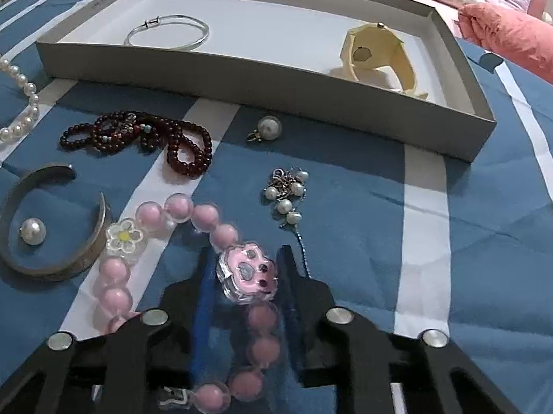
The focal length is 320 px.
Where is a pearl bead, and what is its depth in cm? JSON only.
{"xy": [33, 229], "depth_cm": 12.3}
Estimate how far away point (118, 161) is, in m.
0.162
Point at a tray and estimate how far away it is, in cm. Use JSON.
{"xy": [272, 47], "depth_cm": 23.8}
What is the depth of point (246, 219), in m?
0.142
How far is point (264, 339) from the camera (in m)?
0.104
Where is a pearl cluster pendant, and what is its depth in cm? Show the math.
Location: (286, 185)
Opposite edges: (263, 192), (300, 198)
Span in pixels = sqrt((300 - 263)^2 + (198 - 192)^2) = 37 px
True span ≈ 1.8 cm
Distance from the camera = focal length * true span / span in pixels = 320 * 1.8 / 37 = 15.6 cm
